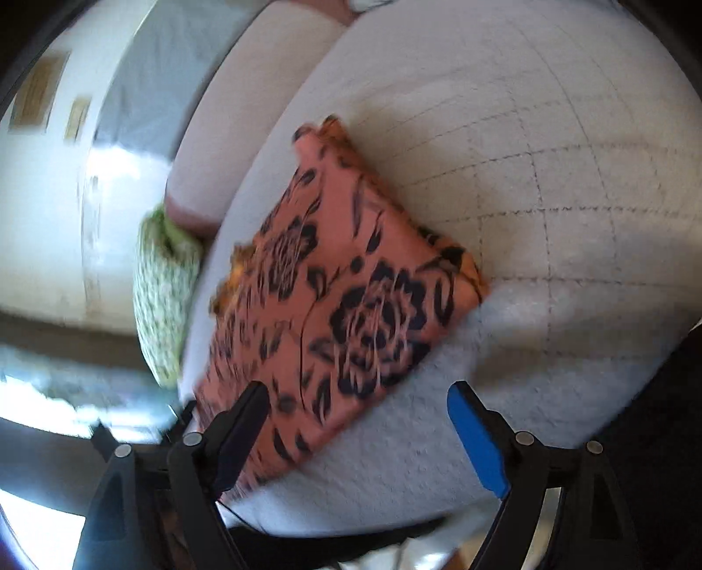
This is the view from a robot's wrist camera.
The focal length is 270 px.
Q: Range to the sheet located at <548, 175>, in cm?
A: Around 10.1 centimeters.
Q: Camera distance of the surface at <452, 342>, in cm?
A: Looks like 13.5 centimeters.
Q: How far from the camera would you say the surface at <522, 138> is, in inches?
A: Somewhere near 4.3 inches.
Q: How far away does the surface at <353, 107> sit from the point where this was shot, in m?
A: It's about 0.248 meters away.
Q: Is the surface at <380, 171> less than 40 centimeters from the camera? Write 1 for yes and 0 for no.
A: 1
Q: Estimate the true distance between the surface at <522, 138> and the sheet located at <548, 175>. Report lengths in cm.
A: The distance is about 3.1 centimeters.
